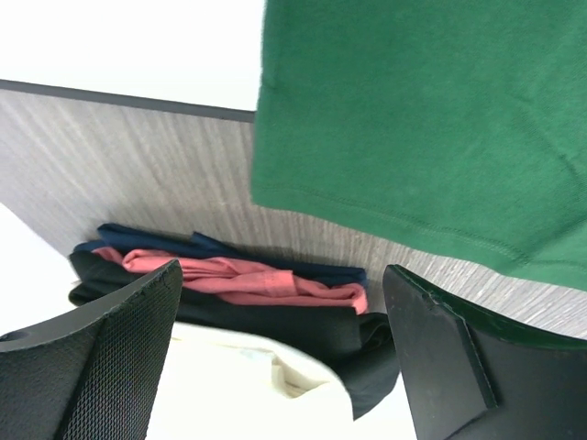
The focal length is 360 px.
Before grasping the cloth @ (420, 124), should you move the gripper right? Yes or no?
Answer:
yes
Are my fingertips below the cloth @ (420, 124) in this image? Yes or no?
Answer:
yes
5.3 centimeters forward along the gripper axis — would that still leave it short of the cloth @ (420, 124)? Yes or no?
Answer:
no
